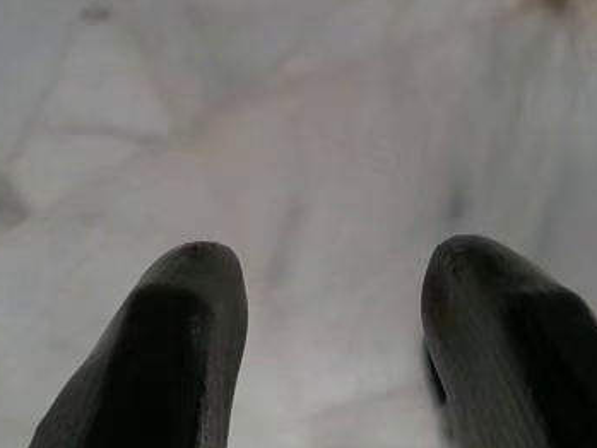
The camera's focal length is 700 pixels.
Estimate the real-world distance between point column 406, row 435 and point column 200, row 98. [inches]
roughly 16 in
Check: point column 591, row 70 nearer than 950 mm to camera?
Yes
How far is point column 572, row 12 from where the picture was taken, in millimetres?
I'd say 658 mm.
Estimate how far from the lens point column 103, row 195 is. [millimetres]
It's 776 mm away.
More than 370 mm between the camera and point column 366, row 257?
Yes
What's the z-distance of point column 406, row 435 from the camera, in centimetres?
About 69 cm.
